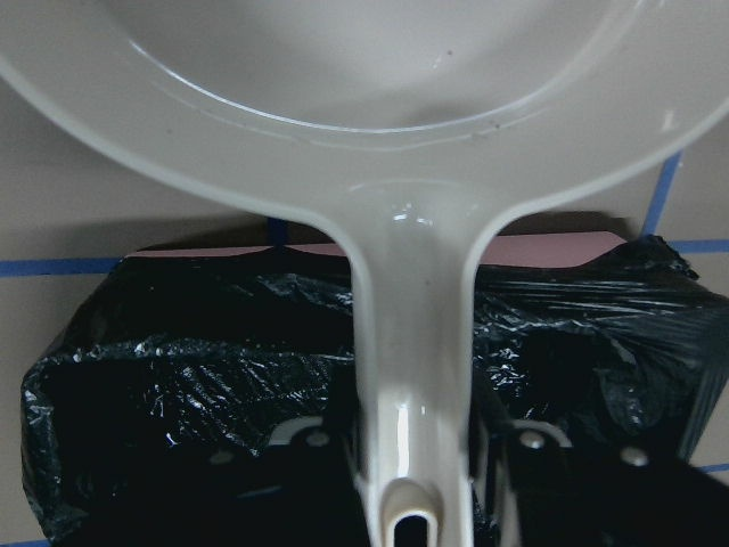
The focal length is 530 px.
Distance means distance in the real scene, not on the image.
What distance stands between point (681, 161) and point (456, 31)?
0.213 m

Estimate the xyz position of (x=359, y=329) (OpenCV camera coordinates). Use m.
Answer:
(-0.004, 0.015, 0.140)

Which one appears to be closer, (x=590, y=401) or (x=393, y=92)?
(x=393, y=92)

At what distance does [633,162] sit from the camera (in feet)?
0.459

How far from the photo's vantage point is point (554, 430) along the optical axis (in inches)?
4.52

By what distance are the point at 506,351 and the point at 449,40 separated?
4.92 inches

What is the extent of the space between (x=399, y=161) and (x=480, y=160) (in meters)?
0.024

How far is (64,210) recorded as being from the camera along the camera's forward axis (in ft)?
0.874

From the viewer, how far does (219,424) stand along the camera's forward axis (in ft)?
0.712

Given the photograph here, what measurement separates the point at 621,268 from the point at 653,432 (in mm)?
80

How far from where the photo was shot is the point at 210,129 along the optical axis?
0.521ft

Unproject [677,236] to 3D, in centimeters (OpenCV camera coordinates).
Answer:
(19.7, -2.3, 34.5)

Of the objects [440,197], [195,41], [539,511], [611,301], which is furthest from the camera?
[611,301]

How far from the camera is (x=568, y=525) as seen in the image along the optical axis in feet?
0.277

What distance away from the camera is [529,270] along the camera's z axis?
0.265 m

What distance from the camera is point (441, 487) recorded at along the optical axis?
5.43 inches

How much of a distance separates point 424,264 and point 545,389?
124 millimetres

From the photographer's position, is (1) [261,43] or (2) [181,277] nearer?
(1) [261,43]

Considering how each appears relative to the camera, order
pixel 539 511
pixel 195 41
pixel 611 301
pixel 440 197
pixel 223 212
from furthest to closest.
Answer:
pixel 223 212
pixel 611 301
pixel 195 41
pixel 440 197
pixel 539 511

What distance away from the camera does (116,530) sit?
8.7cm

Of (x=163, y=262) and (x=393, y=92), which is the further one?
(x=163, y=262)

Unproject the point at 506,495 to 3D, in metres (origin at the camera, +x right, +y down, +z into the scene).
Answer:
(0.025, 0.041, 0.099)

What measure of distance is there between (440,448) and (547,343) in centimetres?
10.8
